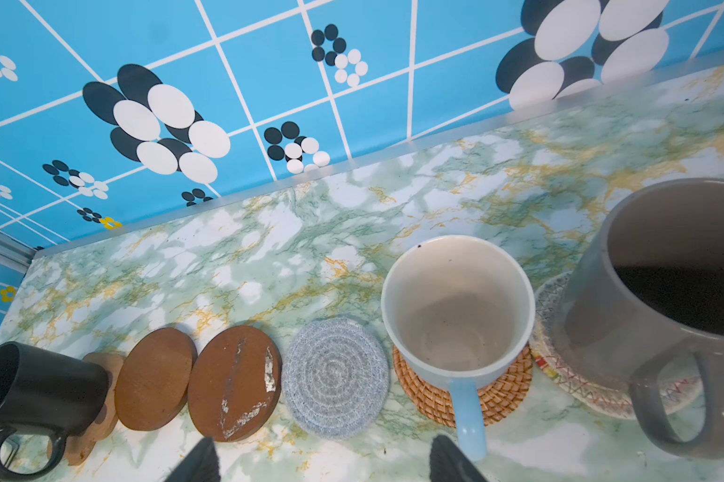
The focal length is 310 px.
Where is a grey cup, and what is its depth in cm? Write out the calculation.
Location: (633, 336)
Opposite edges: (649, 186), (649, 438)
Span in the image = 438 − 186 = 252 px
Actual span ≈ 13.1 cm
Distance = focal length × actual span ÷ span in the image = 310 × 13.1 ÷ 252 = 16.1 cm
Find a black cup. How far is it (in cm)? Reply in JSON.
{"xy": [32, 389], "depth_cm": 31.4}
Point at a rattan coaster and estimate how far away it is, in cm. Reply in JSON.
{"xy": [502, 395], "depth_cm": 24.2}
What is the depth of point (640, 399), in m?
0.19
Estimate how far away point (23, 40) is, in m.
0.34
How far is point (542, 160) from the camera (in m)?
0.32
